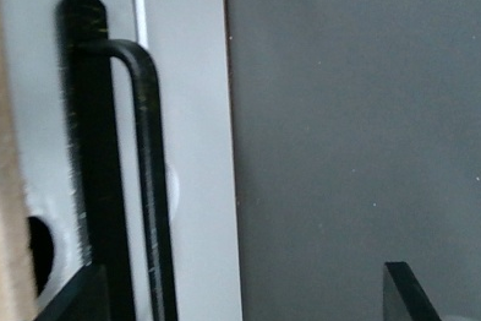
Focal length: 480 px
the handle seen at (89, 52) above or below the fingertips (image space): above
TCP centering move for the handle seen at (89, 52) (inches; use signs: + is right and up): (-2.7, 3.4)
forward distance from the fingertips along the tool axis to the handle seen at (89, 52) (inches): 1.8
